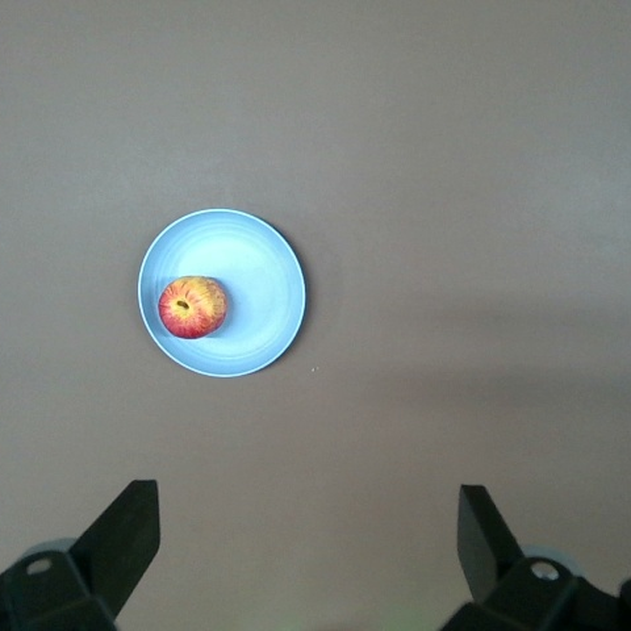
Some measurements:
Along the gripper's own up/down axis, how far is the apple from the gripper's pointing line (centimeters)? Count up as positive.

4.8

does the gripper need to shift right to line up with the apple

no

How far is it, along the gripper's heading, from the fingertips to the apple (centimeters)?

40.5

